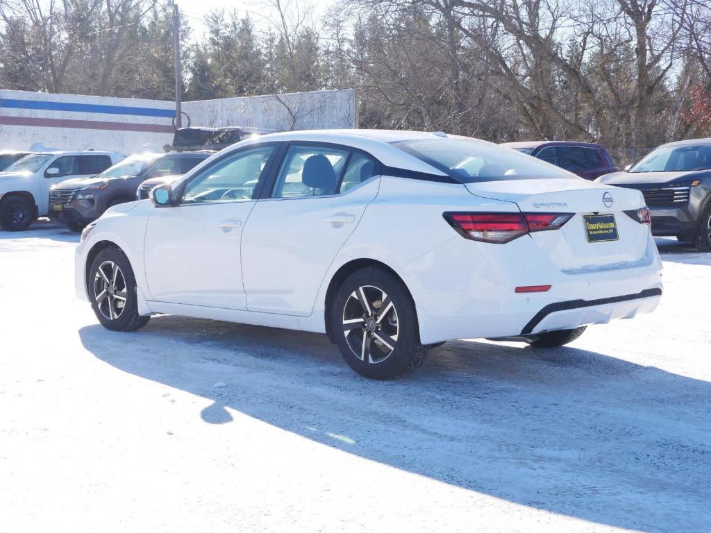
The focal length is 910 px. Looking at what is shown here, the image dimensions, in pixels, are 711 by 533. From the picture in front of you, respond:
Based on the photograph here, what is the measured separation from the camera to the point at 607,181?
14.0 m

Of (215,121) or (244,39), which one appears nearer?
(215,121)

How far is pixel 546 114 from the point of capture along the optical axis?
3002 cm

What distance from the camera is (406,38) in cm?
2825

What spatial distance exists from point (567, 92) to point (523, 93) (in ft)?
10.1

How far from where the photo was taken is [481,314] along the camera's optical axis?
17.1 feet

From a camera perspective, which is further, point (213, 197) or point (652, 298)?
point (213, 197)

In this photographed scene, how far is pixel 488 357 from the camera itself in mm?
6543

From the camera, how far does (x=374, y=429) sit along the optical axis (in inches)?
187

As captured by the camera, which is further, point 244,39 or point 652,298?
point 244,39

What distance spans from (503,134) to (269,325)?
24.8 metres

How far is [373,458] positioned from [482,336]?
1311mm

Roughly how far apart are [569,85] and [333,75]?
1018 centimetres

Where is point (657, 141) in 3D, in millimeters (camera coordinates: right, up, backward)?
(9836, 4054, -29641)

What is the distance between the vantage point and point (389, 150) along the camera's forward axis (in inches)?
231

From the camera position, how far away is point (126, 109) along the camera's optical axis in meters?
33.4

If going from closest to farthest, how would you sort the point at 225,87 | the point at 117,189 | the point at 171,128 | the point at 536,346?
1. the point at 536,346
2. the point at 117,189
3. the point at 171,128
4. the point at 225,87

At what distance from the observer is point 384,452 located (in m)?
4.38

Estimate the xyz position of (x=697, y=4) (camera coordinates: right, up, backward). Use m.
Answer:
(9.82, 7.52, -26.16)

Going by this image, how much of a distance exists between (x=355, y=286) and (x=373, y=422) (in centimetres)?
110

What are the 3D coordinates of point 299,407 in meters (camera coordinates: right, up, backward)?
(-0.32, -0.81, -5.19)

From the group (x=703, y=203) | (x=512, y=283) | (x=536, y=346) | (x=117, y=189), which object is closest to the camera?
(x=512, y=283)

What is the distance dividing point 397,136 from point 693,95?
88.1ft
